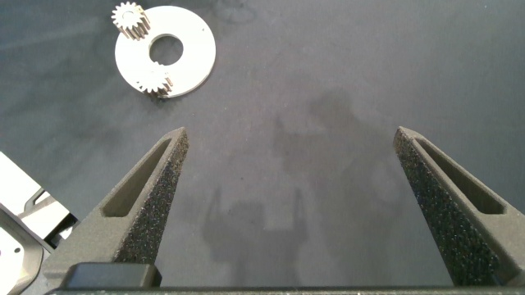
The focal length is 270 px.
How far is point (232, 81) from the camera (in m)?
0.380
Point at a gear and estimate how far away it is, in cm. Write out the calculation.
Location: (156, 84)
Opposite edges: (147, 94), (167, 71)
Size in the image = √((167 − 147)² + (94 − 71)²) = 30 px
Physical size ≈ 4.1 cm
Distance from the camera = focal length × physical size ÷ size in the image = 270 × 4.1 ÷ 30 = 36.9 cm
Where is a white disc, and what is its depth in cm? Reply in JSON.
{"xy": [175, 23], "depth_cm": 38.0}
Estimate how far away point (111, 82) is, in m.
0.370
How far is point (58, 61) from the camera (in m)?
0.371
